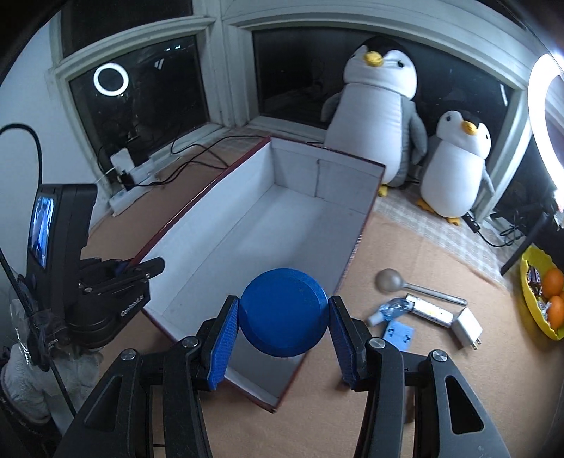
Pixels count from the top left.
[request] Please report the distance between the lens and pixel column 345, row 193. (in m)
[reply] 0.345 metres
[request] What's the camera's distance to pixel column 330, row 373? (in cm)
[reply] 21.1 centimetres
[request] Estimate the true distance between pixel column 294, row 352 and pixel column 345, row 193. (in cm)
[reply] 29.6 centimetres
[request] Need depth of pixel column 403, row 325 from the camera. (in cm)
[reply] 23.0 centimetres
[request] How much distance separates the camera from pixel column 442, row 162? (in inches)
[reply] 11.3 inches
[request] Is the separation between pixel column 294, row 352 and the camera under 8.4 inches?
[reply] Yes
